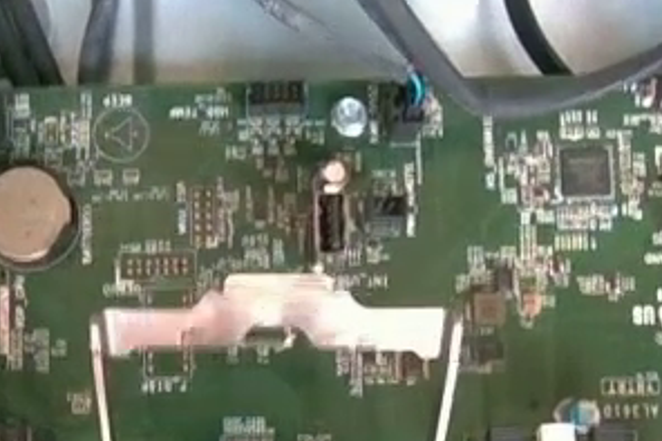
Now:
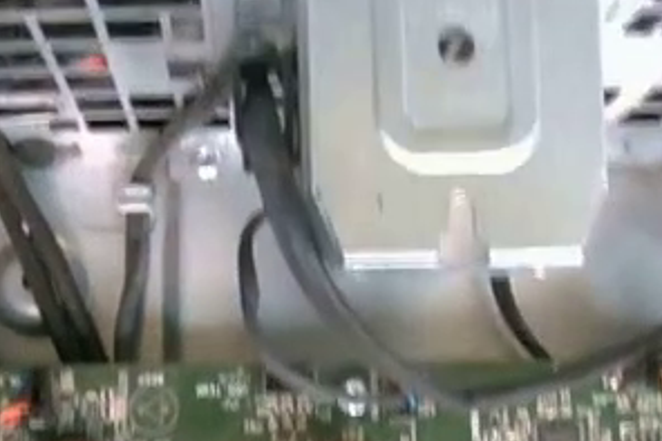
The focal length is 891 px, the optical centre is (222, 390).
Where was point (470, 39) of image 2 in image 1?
out of view
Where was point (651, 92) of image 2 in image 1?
out of view
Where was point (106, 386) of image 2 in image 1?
[67, 109]
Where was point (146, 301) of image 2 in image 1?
[115, 34]
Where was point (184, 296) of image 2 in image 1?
[158, 29]
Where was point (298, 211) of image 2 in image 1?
out of view
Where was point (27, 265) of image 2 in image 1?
out of view
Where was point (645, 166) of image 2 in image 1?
out of view
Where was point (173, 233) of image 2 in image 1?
out of view
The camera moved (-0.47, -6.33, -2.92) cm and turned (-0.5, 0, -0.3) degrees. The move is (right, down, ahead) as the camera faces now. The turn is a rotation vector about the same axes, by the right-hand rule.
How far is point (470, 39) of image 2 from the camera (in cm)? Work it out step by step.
In image 1: out of view, so can't triangulate
Estimated depth ≈ 14.5 cm
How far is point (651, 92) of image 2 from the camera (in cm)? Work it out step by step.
In image 1: out of view, so can't triangulate
Estimated depth ≈ 21.1 cm
